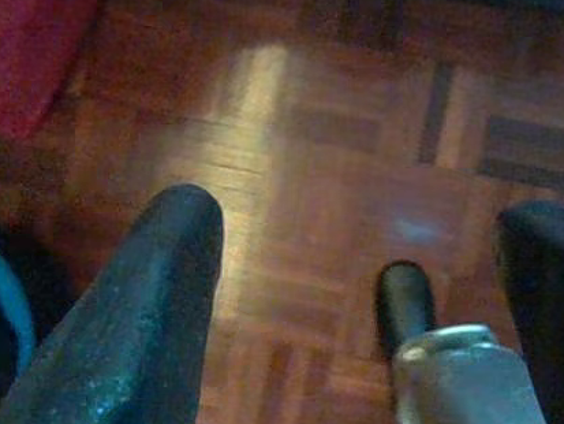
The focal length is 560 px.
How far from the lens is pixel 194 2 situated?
2.211 feet

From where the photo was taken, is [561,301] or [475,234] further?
[475,234]

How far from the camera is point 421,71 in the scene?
2.147 ft

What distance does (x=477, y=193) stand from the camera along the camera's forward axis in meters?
0.660

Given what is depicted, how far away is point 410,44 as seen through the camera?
25.70 inches

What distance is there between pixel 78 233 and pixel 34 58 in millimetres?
219

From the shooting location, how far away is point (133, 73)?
0.690 metres

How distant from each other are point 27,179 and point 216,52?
0.286 m

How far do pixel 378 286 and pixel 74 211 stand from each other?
39.0 cm

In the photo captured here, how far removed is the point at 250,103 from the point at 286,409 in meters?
0.380

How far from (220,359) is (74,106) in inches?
14.25

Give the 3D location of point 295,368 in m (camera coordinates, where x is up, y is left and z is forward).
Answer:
(-0.193, -0.017, 0.696)

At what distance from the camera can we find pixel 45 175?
71.6cm

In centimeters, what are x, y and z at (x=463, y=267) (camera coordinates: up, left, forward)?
(-6.8, -22.1, 66.7)

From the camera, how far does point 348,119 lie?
0.669 meters

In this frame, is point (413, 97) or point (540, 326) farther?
point (413, 97)

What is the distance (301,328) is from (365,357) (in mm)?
86

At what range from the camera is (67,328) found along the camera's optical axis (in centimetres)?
6.4

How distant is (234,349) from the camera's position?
0.704m

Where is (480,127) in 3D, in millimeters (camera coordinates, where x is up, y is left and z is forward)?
(101, -238, 653)

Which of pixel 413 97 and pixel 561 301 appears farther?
pixel 413 97
